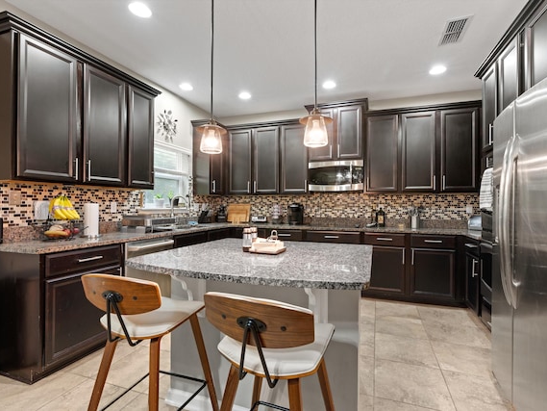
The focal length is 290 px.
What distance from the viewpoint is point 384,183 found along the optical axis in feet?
13.2

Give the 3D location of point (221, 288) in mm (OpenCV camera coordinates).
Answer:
(-298, 480, 1711)

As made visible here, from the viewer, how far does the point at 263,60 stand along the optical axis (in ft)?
10.7

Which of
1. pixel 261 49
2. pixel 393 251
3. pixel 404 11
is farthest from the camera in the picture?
pixel 393 251

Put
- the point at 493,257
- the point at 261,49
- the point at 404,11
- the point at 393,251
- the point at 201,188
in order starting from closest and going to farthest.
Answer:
1. the point at 493,257
2. the point at 404,11
3. the point at 261,49
4. the point at 393,251
5. the point at 201,188

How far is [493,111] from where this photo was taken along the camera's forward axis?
2560 mm

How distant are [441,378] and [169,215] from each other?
3.64 metres

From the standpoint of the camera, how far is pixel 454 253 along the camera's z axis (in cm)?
344

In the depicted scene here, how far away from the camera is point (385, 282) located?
3.74m

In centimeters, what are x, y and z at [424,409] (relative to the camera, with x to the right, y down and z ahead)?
(91, 122, 173)

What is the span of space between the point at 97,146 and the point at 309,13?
7.44ft

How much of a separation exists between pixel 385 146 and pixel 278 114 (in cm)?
193

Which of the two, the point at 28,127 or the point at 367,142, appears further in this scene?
the point at 367,142

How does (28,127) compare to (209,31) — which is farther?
(209,31)

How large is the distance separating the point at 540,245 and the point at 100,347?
3111mm

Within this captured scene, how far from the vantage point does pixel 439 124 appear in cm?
380

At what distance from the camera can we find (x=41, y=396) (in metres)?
1.90

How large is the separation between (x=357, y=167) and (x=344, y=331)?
3.12 m

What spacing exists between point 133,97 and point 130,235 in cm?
147

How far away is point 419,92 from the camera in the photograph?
4.07 metres

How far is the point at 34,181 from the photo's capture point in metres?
2.36

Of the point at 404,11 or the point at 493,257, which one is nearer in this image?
the point at 493,257

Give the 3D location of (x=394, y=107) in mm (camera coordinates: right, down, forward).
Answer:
(1811, -1460, 4316)
